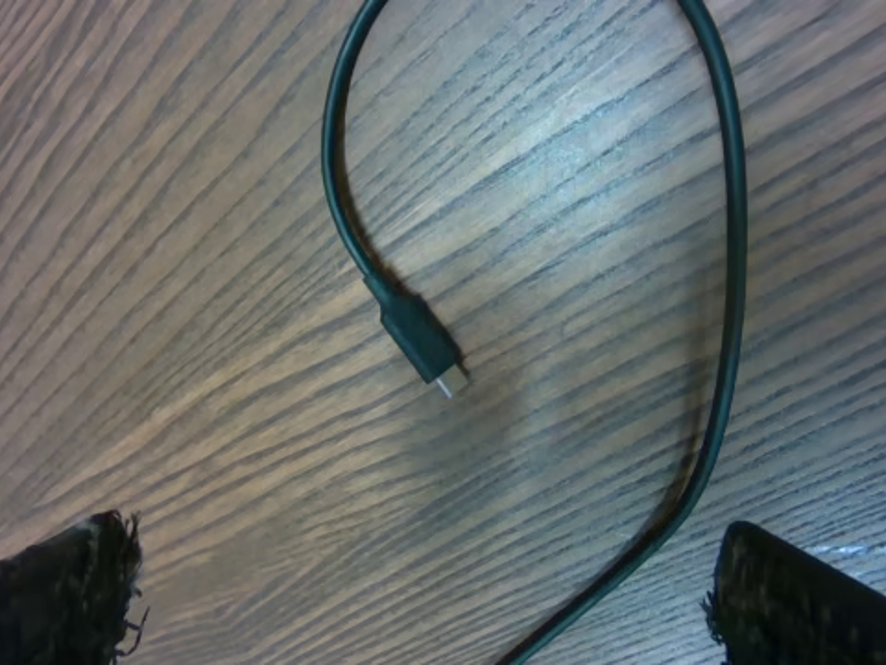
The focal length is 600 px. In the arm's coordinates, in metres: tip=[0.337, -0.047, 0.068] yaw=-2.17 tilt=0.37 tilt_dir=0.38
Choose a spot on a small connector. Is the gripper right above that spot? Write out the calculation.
Small connector: pixel (421, 335)
Going straight down, the gripper lands at: (521, 395)
Error right in the image ~ -0.028 m
Error up in the image ~ 0.016 m
Image right, in the arm's axes = (cos(yaw), sin(yaw)) = (cos(-2.17), sin(-2.17)) = (-0.564, -0.826)
Image up, in the arm's axes = (-sin(yaw), cos(yaw)) = (0.826, -0.564)
Move = error right * image right + error up * image up = -0.028 * (-0.564, -0.826) + 0.016 * (0.826, -0.564) = (0.029, 0.014) m
New position = tip + move = (0.337, -0.047) + (0.029, 0.014) = (0.366, -0.033) m
Length of the move = sqrt(0.029**2 + 0.014**2) = 0.032 m
Lined up (within 0.02 m)? 0.032 >= 0.02, so no
